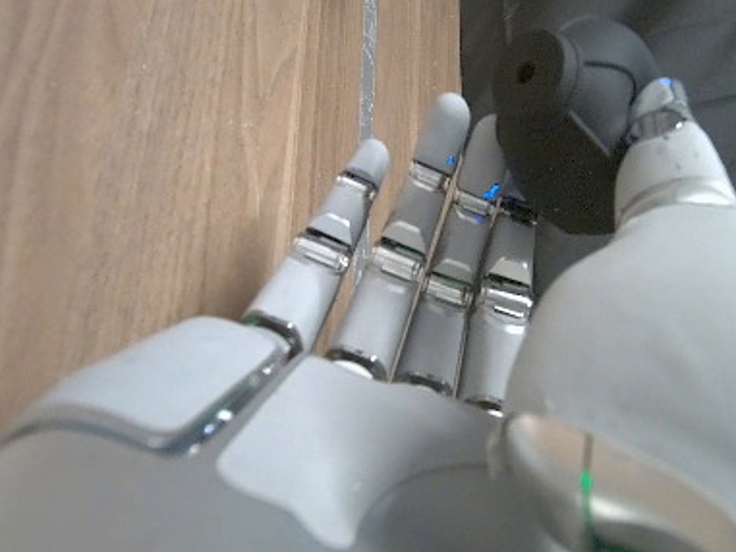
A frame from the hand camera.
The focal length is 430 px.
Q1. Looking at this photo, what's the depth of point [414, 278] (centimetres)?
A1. About 12.1 centimetres

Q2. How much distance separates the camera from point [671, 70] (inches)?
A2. About 19.0 inches

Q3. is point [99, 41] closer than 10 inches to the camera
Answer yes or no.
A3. Yes

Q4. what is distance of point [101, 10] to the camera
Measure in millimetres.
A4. About 165 millimetres

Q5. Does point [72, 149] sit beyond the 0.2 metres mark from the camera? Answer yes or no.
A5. No

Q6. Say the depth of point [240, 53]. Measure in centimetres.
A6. About 22.0 centimetres

